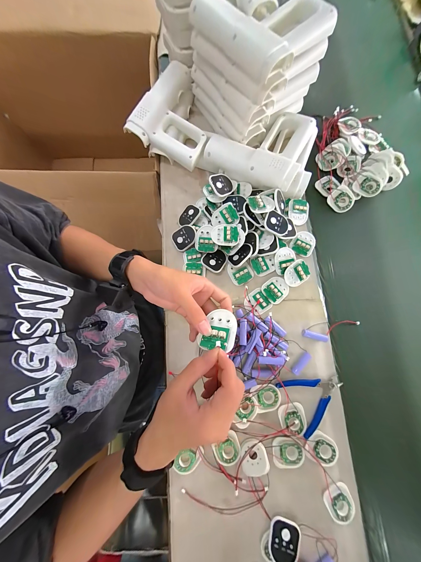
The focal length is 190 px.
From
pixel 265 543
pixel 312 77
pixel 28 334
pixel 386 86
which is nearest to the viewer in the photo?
pixel 28 334

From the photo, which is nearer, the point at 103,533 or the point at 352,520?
the point at 103,533

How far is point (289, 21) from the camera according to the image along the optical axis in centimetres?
34.7

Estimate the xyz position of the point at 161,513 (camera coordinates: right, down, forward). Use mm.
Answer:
(-185, 882, 722)

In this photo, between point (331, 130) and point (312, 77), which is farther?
point (331, 130)

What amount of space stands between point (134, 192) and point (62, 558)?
63.0 centimetres

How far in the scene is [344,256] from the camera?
2.203 feet

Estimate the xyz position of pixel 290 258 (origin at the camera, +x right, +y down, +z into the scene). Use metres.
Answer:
(0.173, -0.048, 0.412)

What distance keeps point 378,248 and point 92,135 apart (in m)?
1.260

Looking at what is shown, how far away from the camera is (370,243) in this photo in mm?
625

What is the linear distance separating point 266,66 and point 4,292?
0.482 meters

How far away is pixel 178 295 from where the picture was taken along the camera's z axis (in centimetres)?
24.2

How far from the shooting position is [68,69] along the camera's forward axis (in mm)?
648

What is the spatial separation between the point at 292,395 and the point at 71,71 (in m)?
1.174

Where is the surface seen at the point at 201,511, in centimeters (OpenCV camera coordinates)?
(-1.7, 41.7, 34.5)

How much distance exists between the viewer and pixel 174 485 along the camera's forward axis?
34.9 centimetres

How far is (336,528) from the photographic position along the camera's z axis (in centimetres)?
33.1

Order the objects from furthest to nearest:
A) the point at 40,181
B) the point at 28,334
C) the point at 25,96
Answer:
1. the point at 25,96
2. the point at 40,181
3. the point at 28,334

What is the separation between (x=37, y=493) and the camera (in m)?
0.192

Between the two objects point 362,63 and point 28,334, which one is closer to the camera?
point 28,334

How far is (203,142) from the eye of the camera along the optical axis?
1.425ft

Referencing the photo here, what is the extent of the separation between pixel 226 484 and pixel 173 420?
0.282 meters

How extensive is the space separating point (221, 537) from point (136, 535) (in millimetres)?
654
